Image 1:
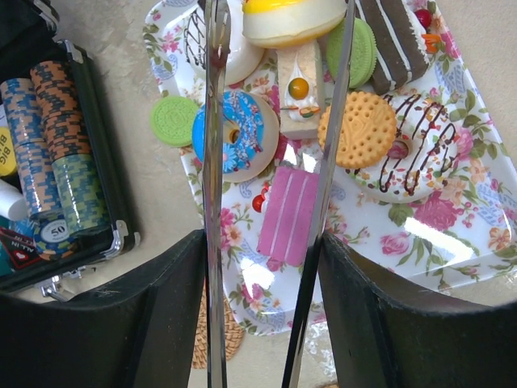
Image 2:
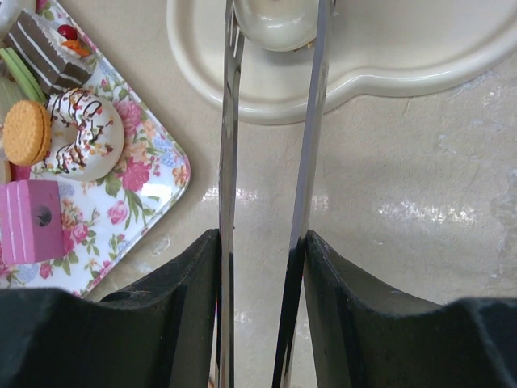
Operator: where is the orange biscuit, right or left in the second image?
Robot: Left
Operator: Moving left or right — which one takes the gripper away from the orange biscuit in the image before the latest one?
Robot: Left
